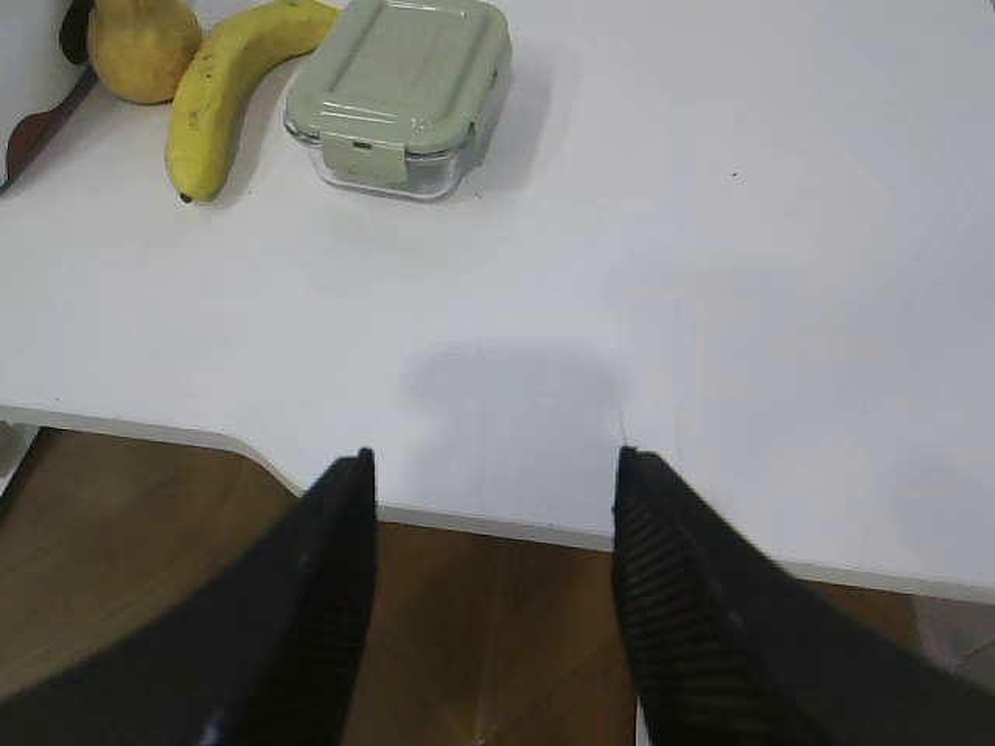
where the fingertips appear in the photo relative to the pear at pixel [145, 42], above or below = below
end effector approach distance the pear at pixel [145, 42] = 39.1 cm
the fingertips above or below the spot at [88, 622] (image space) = above
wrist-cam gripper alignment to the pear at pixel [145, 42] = 19.7 cm left, 4.8 cm up
